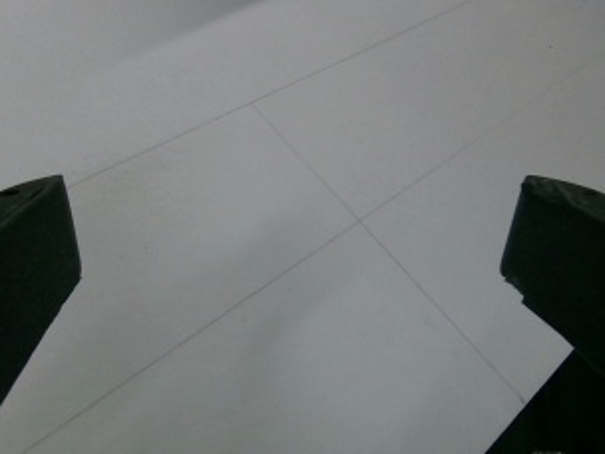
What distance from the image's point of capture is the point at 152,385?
0.537 ft

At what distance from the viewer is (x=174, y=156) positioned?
0.218 m

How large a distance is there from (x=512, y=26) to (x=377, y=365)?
0.283 metres

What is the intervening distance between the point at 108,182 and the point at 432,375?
17.4 cm

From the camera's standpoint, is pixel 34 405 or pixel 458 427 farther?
pixel 458 427

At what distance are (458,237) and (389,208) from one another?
39mm

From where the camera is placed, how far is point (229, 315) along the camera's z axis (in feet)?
0.604

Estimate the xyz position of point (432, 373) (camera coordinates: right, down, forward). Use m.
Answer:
(0.056, 0.063, 0.192)

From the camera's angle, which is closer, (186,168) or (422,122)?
(186,168)

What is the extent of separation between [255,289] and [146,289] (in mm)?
48

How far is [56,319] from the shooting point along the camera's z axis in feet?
0.542

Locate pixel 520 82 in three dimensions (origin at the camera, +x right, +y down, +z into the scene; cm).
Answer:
(14.6, -9.7, 30.5)

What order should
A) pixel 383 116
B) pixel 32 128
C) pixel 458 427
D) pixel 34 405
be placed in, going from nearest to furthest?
pixel 34 405, pixel 458 427, pixel 32 128, pixel 383 116

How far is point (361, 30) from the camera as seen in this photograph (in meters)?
0.299

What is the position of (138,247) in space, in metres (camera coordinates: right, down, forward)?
(-0.075, 0.009, 0.190)

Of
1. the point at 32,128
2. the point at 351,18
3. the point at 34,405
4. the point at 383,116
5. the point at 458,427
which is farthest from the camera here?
the point at 351,18

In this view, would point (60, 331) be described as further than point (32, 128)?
No

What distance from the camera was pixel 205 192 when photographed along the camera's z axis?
21.2 centimetres

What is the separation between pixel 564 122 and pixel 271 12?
20.3cm

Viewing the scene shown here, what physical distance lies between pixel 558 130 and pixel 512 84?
42 mm

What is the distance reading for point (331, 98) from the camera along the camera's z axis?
0.858ft

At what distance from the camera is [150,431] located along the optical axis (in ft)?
0.511

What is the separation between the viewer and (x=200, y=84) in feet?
0.807
